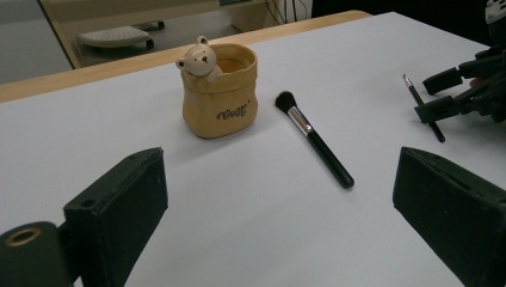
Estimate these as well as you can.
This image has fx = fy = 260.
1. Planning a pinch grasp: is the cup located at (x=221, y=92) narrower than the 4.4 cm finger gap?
No.
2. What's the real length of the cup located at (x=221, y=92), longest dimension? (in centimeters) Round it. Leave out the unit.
10
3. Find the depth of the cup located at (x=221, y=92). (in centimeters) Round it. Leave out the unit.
25
